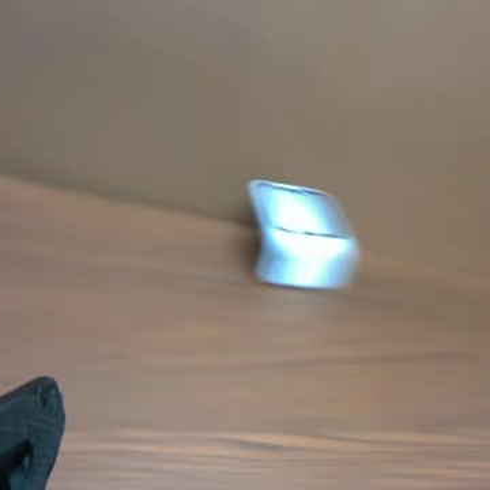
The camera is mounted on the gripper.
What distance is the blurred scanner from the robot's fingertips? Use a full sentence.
The blurred scanner lies roughly 42.4 cm from the fingertips.
